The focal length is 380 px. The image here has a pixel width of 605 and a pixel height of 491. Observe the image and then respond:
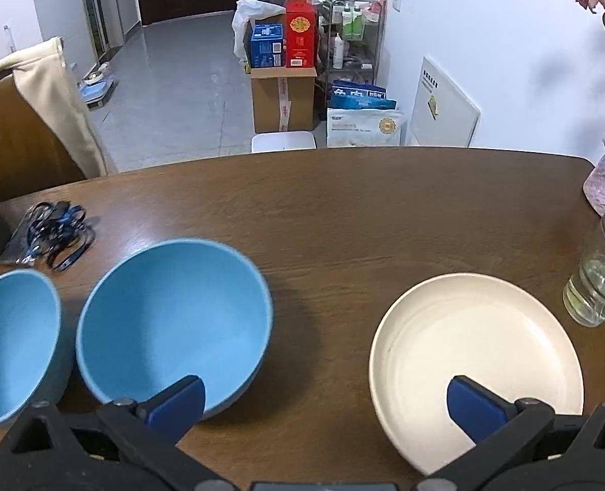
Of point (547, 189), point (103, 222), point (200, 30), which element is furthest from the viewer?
point (200, 30)

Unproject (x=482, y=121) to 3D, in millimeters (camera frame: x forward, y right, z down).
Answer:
(961, 503, -365)

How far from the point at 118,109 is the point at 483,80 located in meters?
2.293

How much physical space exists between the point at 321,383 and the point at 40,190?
645mm

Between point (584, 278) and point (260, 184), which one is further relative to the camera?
point (260, 184)

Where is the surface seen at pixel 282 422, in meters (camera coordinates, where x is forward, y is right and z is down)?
(0.277, -0.017, 0.138)

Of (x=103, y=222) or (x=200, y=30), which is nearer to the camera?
(x=103, y=222)

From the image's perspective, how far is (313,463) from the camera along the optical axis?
0.254 m

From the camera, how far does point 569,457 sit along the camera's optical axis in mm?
53

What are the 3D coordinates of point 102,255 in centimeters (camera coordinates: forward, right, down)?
(39.6, -23.1, 0.7)

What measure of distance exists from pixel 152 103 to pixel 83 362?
248.9 cm

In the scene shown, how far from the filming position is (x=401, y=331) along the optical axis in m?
0.314

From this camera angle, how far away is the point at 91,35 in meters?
2.632

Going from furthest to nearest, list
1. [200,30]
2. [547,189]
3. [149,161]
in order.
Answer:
[200,30] > [149,161] > [547,189]

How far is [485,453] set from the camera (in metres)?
0.064

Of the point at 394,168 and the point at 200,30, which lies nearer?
the point at 394,168

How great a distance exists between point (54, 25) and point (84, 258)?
2.750 meters

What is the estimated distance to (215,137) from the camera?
198.0 cm

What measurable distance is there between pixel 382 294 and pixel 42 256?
40.6 cm

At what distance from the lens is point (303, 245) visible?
0.399 m

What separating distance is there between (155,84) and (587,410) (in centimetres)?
299.4

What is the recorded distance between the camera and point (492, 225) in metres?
0.423

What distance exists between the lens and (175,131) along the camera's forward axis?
6.700 feet
